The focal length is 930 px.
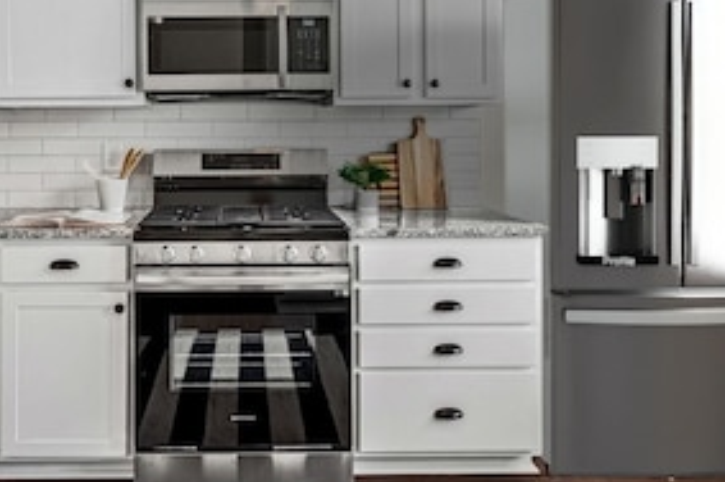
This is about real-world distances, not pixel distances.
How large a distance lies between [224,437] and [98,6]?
1730 mm

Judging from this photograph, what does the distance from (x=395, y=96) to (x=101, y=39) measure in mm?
1211

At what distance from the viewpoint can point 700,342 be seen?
139 inches

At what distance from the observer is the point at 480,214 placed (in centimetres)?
387

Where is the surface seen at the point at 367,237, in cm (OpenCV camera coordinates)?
(1, -2, 333)

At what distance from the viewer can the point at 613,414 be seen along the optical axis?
11.6 feet

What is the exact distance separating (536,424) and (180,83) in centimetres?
183

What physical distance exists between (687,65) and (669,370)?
3.55 ft

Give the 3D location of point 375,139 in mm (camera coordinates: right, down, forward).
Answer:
(48, -446, 4059)

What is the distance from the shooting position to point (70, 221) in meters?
3.35

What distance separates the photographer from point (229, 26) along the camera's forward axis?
3557 mm

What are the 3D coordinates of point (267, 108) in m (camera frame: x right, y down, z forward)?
(-0.41, -0.57, 3.97)

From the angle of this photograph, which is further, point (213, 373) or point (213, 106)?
point (213, 106)

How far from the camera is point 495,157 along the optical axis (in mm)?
4134

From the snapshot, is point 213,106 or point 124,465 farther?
point 213,106

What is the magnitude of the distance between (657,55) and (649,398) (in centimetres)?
122

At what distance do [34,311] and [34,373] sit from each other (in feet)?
0.71

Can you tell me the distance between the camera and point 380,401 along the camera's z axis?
339 cm

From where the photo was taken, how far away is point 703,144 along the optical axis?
11.3 feet

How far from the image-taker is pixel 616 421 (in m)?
3.53
